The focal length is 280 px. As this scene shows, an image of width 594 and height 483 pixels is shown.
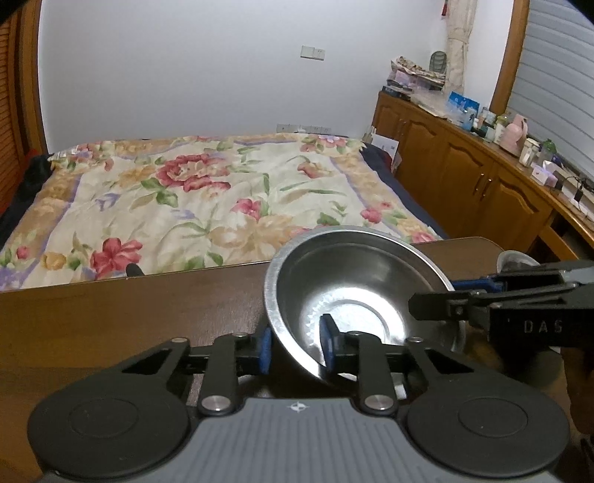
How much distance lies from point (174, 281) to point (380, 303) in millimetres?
157

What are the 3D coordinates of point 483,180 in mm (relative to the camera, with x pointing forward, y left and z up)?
(1091, -889, 375)

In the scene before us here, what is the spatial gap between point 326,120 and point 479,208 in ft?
4.058

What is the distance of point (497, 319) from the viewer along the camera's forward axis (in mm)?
108

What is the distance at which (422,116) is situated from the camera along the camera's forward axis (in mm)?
1411

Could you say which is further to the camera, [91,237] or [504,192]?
[504,192]

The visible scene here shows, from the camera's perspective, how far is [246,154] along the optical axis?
0.988m

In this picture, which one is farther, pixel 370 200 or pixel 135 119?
pixel 135 119

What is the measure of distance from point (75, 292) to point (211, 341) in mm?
126

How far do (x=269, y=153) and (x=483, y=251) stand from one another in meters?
0.894

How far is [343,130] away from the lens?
192.9 cm

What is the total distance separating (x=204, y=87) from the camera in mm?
1426

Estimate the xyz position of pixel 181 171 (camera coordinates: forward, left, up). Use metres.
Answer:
(0.832, 0.396, 0.288)

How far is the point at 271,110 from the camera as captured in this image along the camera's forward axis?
1.683 m

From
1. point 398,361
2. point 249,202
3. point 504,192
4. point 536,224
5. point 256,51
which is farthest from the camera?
point 256,51

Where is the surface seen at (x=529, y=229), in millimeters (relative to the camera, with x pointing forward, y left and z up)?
(885, -985, 125)

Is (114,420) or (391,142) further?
(391,142)

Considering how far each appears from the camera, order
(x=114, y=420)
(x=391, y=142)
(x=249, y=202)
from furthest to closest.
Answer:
(x=391, y=142) > (x=249, y=202) > (x=114, y=420)

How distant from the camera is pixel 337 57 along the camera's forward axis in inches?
59.49

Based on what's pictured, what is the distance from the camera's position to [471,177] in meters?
1.162

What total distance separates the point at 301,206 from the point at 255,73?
4.171 ft

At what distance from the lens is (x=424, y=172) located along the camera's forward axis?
1.496m

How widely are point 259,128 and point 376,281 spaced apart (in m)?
1.820
